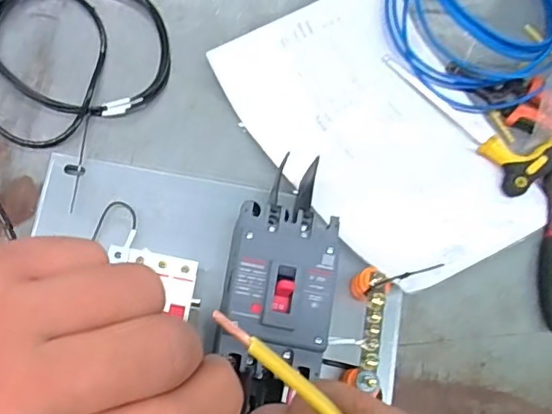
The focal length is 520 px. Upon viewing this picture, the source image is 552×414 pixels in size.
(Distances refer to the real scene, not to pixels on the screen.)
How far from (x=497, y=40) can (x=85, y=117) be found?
0.40 metres

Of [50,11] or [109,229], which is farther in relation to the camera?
[50,11]

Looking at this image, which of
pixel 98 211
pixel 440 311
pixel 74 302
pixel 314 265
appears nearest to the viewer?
pixel 74 302

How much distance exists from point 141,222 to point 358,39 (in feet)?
0.94

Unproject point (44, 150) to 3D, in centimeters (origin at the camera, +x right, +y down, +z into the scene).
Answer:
(-21.8, -5.5, 46.9)

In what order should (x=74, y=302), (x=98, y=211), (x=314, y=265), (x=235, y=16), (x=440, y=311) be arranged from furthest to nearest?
(x=235, y=16), (x=440, y=311), (x=98, y=211), (x=314, y=265), (x=74, y=302)

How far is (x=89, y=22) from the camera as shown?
535mm

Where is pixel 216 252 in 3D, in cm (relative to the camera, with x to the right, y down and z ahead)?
(-5.5, 4.0, 45.7)

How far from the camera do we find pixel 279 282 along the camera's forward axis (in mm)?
381

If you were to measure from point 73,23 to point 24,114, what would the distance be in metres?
0.11

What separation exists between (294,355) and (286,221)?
0.10m

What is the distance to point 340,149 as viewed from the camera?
0.54 meters

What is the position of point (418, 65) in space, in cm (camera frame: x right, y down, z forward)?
(12.7, -13.0, 58.6)

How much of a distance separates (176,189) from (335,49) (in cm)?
22.1

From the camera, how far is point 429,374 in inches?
18.46

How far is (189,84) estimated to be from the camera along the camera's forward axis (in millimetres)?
527

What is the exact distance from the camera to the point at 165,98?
516 millimetres

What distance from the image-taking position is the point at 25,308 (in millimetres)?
130

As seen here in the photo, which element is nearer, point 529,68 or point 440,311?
point 440,311

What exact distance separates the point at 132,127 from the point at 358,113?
21.9cm

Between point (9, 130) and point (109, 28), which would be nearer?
point (9, 130)

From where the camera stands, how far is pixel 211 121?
0.52 metres

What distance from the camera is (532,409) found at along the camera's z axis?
0.47 meters
